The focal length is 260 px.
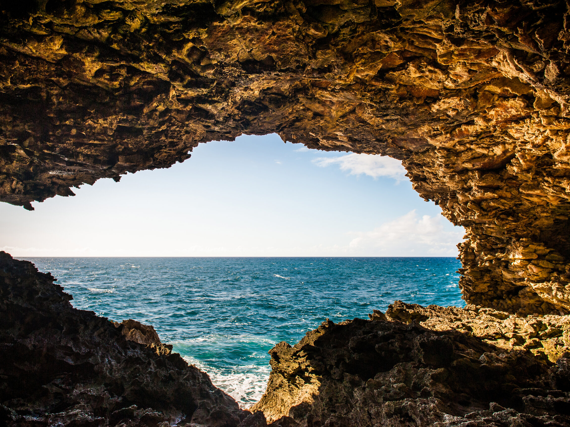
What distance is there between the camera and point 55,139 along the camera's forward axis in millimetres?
8330

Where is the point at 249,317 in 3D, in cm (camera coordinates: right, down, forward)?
(-314, 910, 2245)

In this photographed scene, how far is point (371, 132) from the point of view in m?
10.1

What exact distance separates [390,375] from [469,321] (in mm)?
5680

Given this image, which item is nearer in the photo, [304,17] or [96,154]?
[304,17]

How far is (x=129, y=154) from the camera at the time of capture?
10.1m

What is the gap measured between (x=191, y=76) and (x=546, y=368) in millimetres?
10947

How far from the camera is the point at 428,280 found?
53.2m

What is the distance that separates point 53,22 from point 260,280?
51.0m

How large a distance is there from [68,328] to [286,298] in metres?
25.6

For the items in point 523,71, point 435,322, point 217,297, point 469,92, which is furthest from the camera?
point 217,297

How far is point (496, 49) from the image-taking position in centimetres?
569

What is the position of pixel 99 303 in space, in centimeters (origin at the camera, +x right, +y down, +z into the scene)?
(-2000, 969, 2695)

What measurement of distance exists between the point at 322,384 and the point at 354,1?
8676 mm

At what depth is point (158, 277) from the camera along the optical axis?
58.0 metres

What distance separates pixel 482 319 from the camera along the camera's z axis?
10.0 meters

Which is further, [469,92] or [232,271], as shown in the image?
[232,271]

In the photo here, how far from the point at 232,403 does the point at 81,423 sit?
399cm

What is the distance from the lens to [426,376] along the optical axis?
5.44m

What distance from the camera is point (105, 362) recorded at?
7.21m

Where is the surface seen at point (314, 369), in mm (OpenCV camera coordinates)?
(807, 4372, 7304)

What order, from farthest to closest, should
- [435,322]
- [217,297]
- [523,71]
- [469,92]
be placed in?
[217,297]
[435,322]
[469,92]
[523,71]

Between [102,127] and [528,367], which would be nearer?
[528,367]
